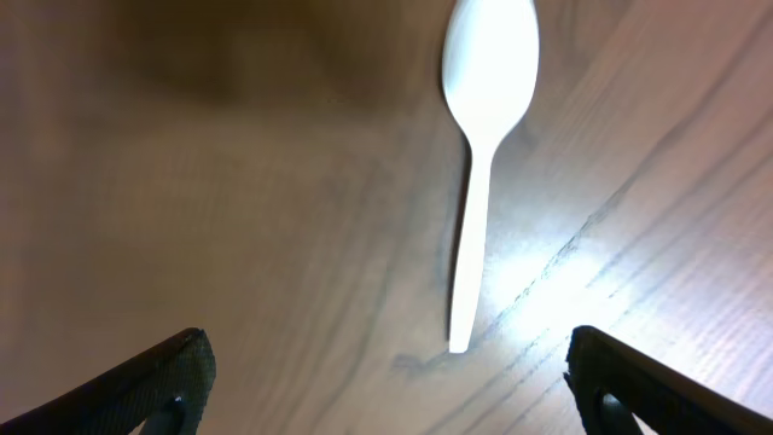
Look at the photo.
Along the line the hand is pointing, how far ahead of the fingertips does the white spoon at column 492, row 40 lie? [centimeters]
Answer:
8.3 cm from the fingertips.
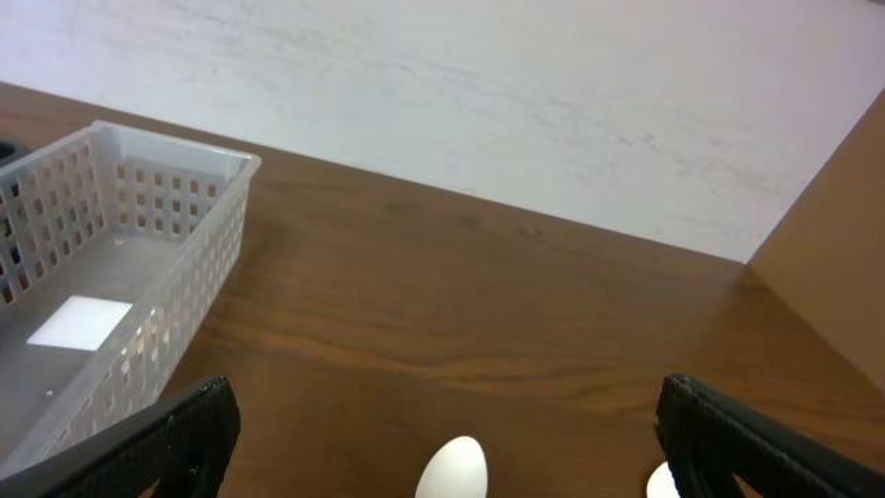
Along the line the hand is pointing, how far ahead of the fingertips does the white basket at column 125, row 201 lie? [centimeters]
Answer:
26.4 cm from the fingertips.
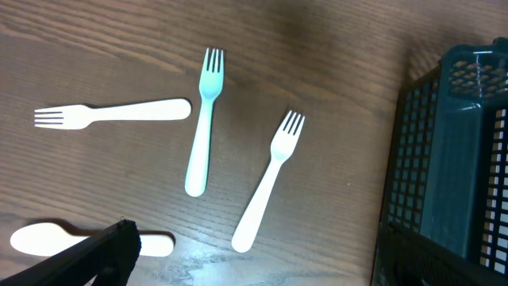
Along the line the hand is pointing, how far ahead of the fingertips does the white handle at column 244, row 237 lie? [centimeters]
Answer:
13.6 cm from the fingertips.
